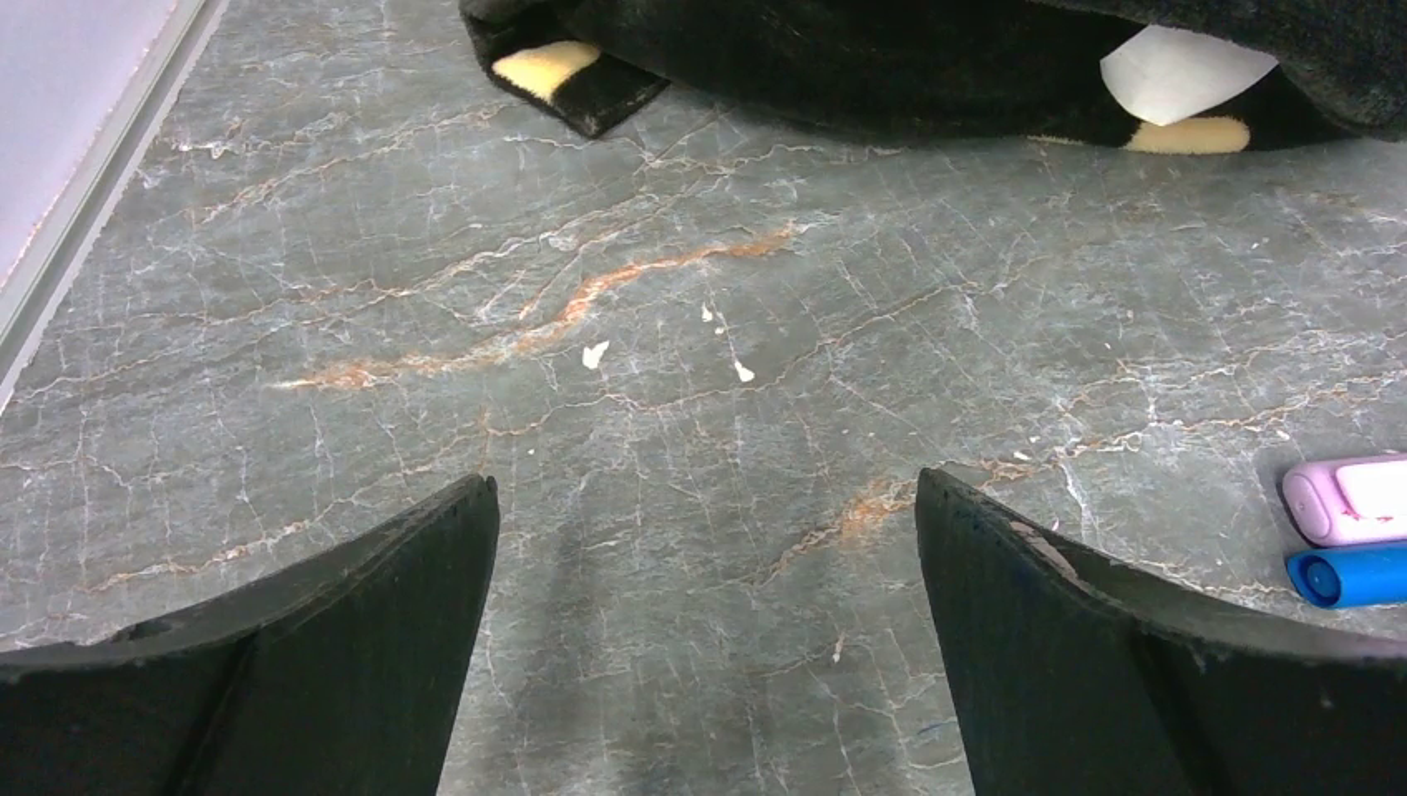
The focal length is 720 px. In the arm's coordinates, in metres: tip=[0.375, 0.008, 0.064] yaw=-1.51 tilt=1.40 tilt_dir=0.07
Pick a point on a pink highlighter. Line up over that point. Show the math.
Pink highlighter: pixel (1346, 493)
Going straight down, the gripper lands at: (712, 565)
Error right in the picture ≈ 0.165 m
Error up in the picture ≈ 0.013 m
Picture right, in the arm's axes = (cos(yaw), sin(yaw)) = (cos(-1.51), sin(-1.51)) = (0.061, -0.998)
Picture up, in the arm's axes = (-sin(yaw), cos(yaw)) = (0.998, 0.061)
Move = error right × picture right + error up × picture up = 0.165 × (0.061, -0.998) + 0.013 × (0.998, 0.061) = (0.023, -0.164) m
Target = tip + move = (0.375, 0.008) + (0.023, -0.164) = (0.398, -0.156) m
Length of the move = √(0.023² + (-0.164)²) = 0.166 m
Lined up to begin with (within 0.02 m)? 0.166 ≥ 0.02, so no
